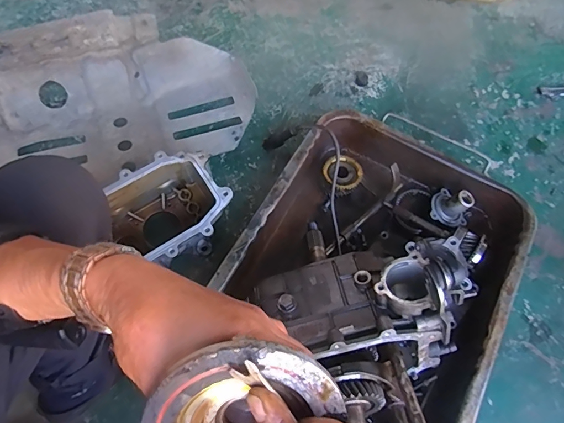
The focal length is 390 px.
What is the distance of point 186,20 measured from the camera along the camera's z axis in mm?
991

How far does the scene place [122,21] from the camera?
84.6 cm

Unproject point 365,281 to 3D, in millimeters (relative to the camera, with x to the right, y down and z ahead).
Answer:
(119, 100, 559)

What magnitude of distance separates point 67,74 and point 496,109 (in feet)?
3.19

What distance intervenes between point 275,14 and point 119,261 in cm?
96.6

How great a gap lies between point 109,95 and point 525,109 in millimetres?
952

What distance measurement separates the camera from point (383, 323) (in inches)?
19.80

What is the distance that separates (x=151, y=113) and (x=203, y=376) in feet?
2.56

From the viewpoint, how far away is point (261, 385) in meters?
0.20

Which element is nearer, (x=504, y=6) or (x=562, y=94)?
(x=562, y=94)

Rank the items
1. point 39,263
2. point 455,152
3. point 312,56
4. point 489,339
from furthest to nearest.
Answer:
point 312,56 > point 455,152 > point 489,339 > point 39,263

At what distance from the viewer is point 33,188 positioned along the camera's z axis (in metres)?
0.36

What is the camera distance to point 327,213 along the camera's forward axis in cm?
77.4

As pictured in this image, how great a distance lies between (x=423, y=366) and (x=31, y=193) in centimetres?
53.9

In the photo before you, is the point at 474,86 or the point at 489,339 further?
the point at 474,86

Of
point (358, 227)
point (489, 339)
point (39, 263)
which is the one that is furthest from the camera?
point (358, 227)

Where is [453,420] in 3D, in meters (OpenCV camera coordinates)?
(0.249, 0.304, 0.574)

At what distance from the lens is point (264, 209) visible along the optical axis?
68.9 centimetres

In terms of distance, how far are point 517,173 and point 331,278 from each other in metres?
0.54

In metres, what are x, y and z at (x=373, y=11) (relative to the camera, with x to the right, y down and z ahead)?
(0.241, -0.525, 1.036)

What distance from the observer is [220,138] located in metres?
0.83

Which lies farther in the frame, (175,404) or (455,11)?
(455,11)

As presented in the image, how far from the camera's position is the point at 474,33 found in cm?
102.0
